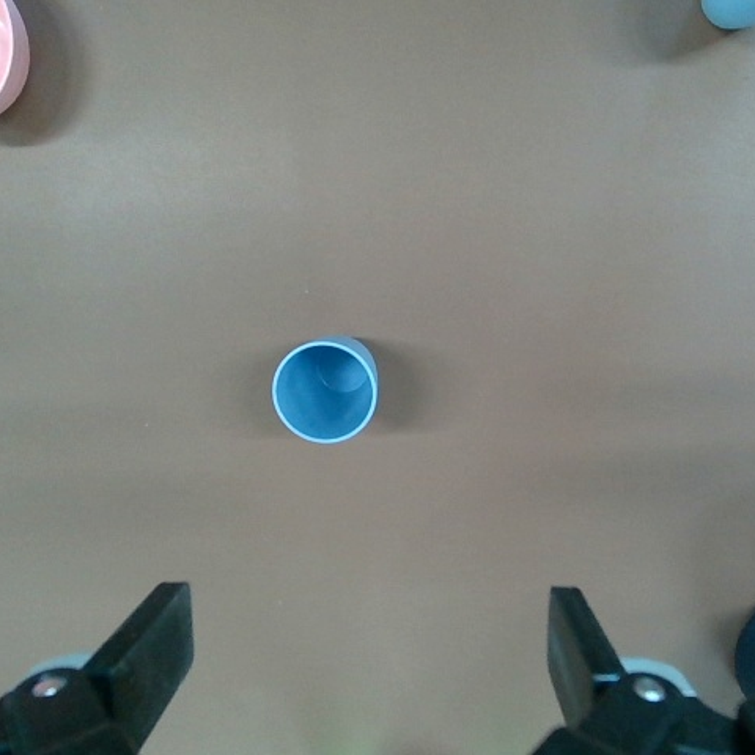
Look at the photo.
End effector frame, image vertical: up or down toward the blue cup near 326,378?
up

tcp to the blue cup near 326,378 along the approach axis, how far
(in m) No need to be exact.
0.39 m

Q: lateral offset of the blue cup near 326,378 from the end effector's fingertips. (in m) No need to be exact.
left 0.07 m

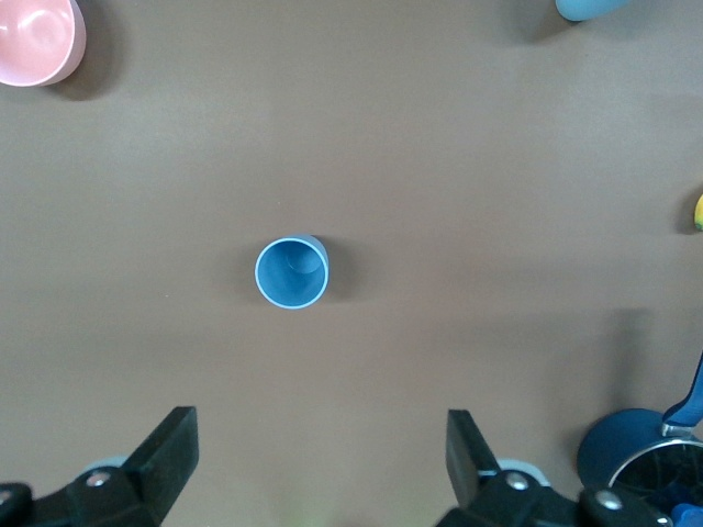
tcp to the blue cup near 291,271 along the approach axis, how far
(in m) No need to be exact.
0.38 m

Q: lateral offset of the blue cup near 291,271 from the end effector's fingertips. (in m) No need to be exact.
left 0.07 m

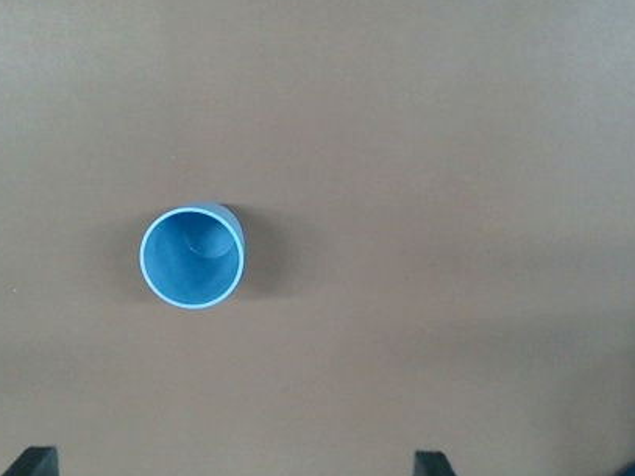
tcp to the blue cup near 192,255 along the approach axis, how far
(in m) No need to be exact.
0.38 m

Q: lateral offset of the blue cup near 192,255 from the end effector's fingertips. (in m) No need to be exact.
left 0.07 m

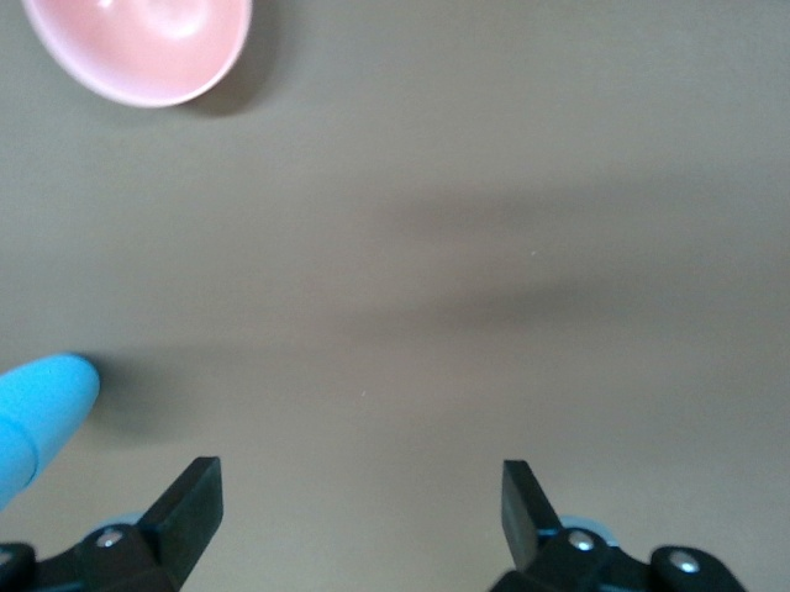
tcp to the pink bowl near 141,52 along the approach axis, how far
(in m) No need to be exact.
0.20 m

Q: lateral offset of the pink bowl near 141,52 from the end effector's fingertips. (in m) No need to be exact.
left 0.17 m

